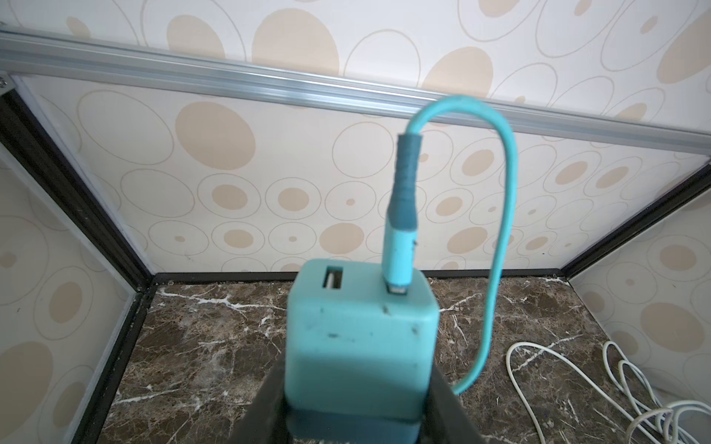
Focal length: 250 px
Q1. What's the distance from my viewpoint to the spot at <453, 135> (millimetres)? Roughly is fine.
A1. From the lens, the spot at <453, 135> is about 416 mm away.

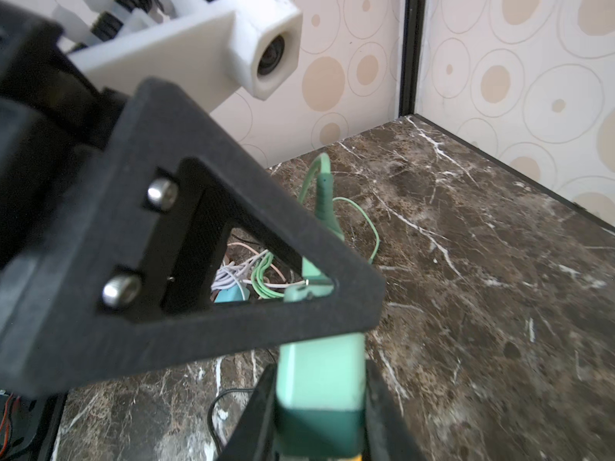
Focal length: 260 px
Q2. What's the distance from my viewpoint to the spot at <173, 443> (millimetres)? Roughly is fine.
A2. From the lens, the spot at <173, 443> is about 270 mm away.

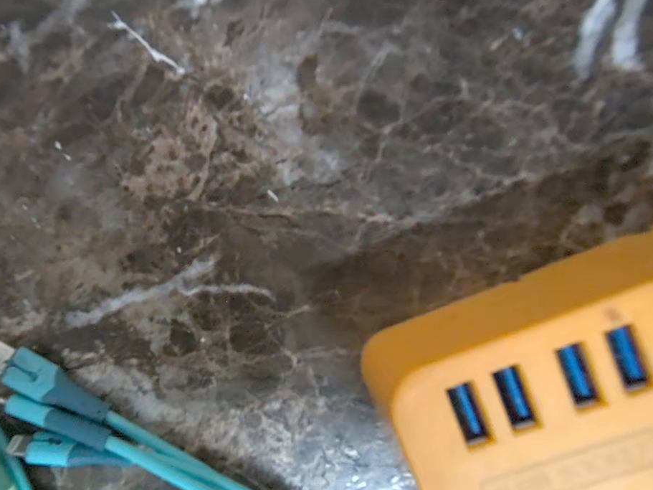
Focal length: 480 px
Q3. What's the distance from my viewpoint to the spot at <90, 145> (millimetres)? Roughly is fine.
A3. From the lens, the spot at <90, 145> is about 125 mm away.

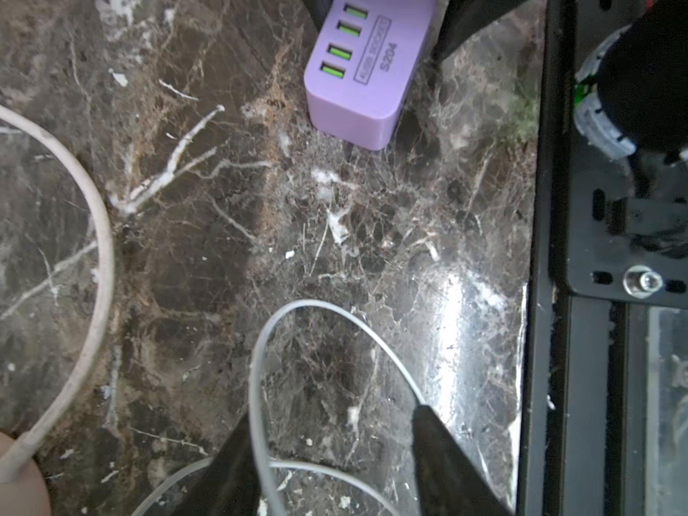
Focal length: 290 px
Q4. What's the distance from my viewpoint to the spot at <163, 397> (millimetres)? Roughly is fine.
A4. From the lens, the spot at <163, 397> is about 156 mm away.

